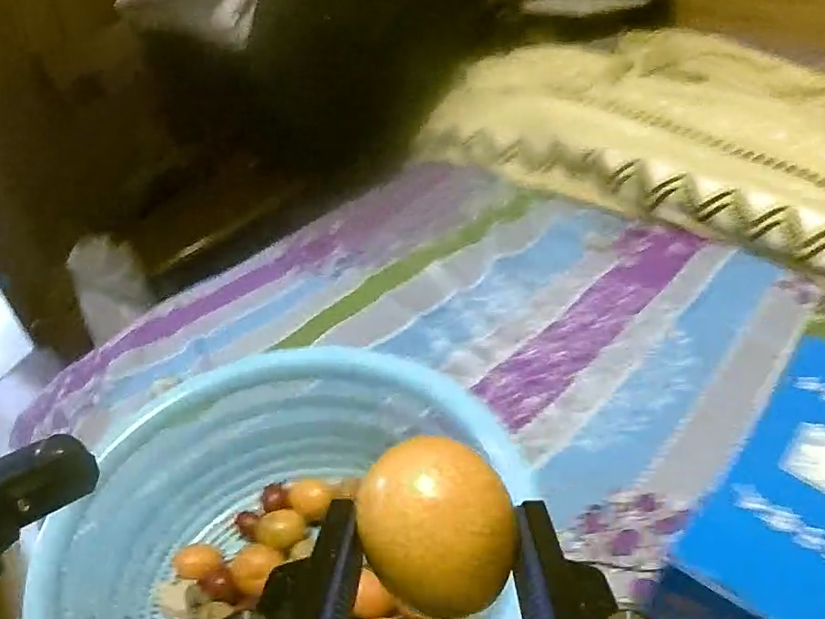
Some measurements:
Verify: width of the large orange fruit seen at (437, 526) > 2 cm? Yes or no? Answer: Yes.
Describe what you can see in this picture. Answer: A black gripper holds a large round orange fruit over a light blue basket with smaller orange and red fruits in it, on a striped, patterned cloth beside a blue box and a pale yellow fabric item.
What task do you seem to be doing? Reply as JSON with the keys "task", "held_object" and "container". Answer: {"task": "moving fruit into or out of a basket", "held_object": "large orange fruit", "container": "light blue basket"}
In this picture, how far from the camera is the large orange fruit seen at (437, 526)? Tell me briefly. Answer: Looks like 10.4 cm.
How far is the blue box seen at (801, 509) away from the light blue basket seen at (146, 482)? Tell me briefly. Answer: Approximately 44.6 cm.
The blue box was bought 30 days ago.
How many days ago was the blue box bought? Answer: The blue box was bought 30 days ago.
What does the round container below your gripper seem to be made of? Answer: Light blue plastic
